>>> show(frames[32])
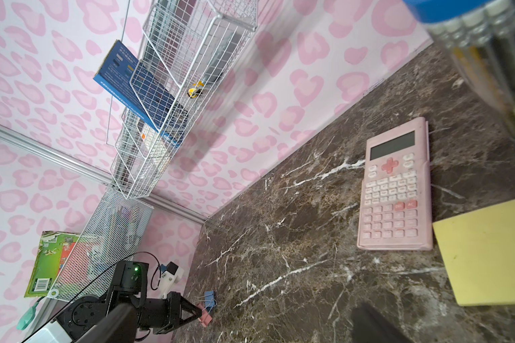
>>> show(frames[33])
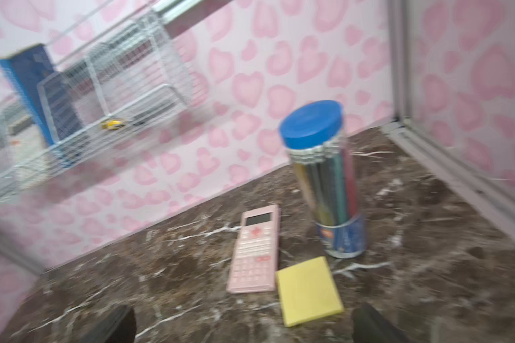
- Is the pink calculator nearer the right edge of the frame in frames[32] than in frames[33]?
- Yes
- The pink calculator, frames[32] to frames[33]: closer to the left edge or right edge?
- Left edge
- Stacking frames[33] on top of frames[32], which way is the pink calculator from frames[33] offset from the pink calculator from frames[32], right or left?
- Left
